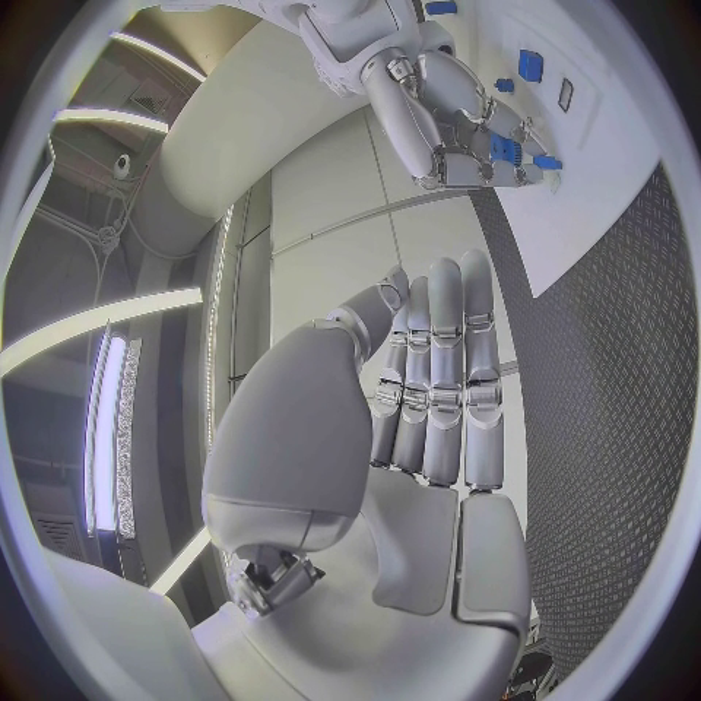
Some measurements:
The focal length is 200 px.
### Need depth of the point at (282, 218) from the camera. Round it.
1.2 meters.

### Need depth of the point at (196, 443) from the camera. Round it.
1.2 meters.

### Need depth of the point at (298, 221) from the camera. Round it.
1.2 meters.

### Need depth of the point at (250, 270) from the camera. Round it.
1.4 meters.

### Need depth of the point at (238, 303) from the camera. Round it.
1.4 meters.

